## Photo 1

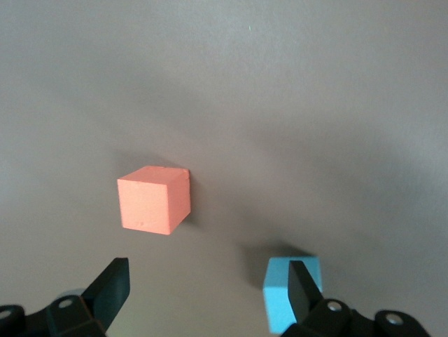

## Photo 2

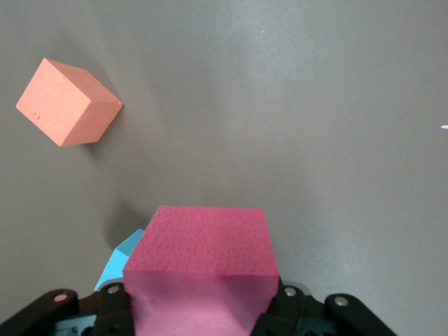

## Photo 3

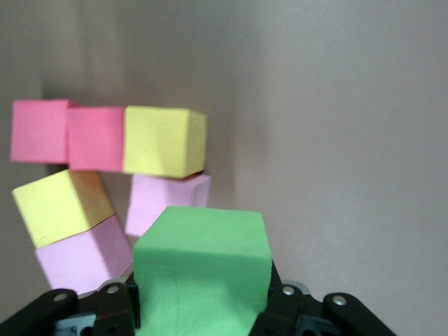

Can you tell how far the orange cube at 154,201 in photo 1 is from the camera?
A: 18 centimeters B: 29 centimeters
B
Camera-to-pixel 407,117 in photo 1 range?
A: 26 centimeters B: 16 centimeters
A
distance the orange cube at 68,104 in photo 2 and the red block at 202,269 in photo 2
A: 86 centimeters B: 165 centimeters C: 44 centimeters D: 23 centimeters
D
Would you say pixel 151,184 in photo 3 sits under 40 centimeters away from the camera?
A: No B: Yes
B
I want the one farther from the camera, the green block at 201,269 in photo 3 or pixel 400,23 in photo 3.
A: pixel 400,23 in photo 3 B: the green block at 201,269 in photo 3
A
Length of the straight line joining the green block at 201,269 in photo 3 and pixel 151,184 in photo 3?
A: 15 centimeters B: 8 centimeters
A
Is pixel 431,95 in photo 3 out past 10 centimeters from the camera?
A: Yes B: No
A
